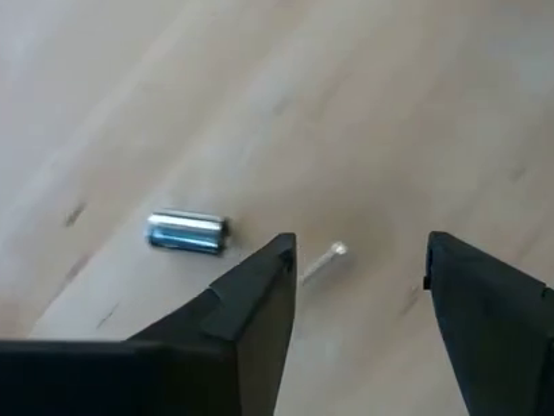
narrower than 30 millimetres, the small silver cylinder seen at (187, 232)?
yes

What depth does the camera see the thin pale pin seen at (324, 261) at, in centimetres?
16.8 centimetres

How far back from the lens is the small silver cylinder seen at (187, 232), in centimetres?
17.0 centimetres

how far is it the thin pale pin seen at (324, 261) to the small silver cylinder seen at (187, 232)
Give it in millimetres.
55 millimetres

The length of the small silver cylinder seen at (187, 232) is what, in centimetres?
3.4 centimetres

